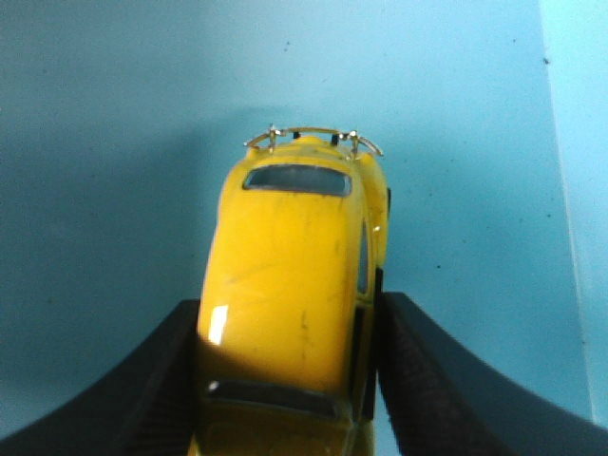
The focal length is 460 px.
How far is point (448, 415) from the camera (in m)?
0.07
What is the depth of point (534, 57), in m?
0.18
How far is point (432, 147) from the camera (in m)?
0.18
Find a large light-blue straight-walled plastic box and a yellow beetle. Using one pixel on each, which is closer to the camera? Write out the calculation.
Large light-blue straight-walled plastic box: at (131, 100), depth ≈ 17.3 cm
Yellow beetle: at (286, 372), depth ≈ 8.6 cm
Comparison: 8.6 < 17.3
Closer to the camera: yellow beetle
